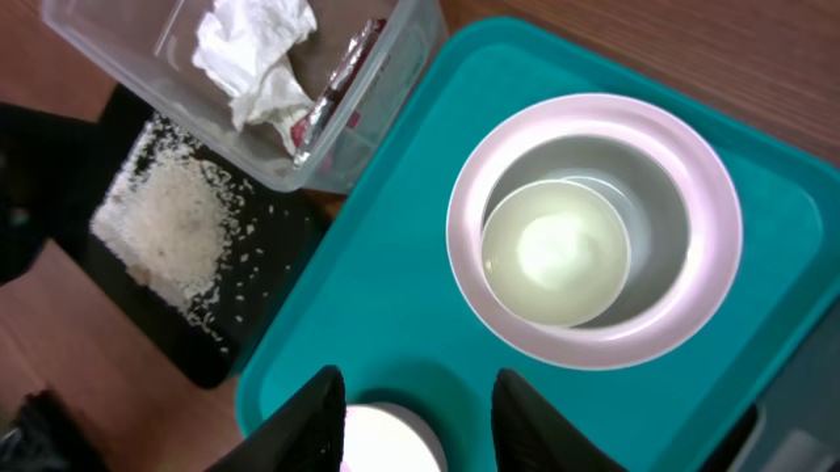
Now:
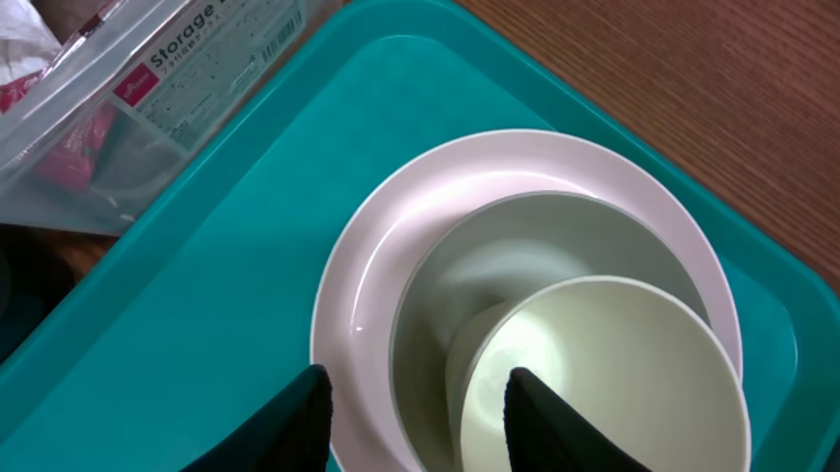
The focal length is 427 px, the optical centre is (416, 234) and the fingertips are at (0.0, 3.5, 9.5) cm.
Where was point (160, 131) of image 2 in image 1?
[361, 137]
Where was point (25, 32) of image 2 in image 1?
[297, 98]
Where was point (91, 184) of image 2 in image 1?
[332, 169]
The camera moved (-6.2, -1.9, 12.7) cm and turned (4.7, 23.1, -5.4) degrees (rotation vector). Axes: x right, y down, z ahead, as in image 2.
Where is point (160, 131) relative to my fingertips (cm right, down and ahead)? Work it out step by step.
Match in image 1: (361, 137)
Lens distortion: small, but the point shifts too little to triangulate reliably
Estimated depth ≈ 15.3 cm
Right of the camera = (x − centre x) × depth ÷ focal length = (160 − 416) × 15.3 ÷ 427 = -9.2 cm
Down from the camera = (y − centre y) × depth ÷ focal length = (131 − 234) × 15.3 ÷ 427 = -3.7 cm
From the fingertips = (right, down, depth) − fingertips = (-9.2, -3.7, 15.3) − (0.0, 3.5, 9.5) = (-9.2, -7.2, 5.8) cm
Would the fingertips close on that exact spot? no
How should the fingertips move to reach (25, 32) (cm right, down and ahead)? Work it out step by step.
Match in image 1: (297, 98)
Lens distortion: small
Corrected for the turn = (297, 98) rotated by (-4.7, -23.1, 5.4) degrees = (98, 89)
Parallax in x = 98 − 25 = 73 px
Pixels from centre = 98 − 416 = -318 px
Depth = (focal length × move right − pixels from centre × move ahead) ÷ parallax = (427 × (-6.2) − (-318) × 12.7) ÷ 73 = (-2647.4 − (-4038.6)) ÷ 73 = 1391.2 ÷ 73 = 19.1 cm
Right of the camera ≈ -17.6 cm
Down from the camera ≈ -9.1 cm
From the fingertips = (right, down, depth) − fingertips = (-17.6, -9.1, 19.1) − (0.0, 3.5, 9.5) = (-17.6, -12.6, 9.6) cm
Would the fingertips close on that exact spot? no
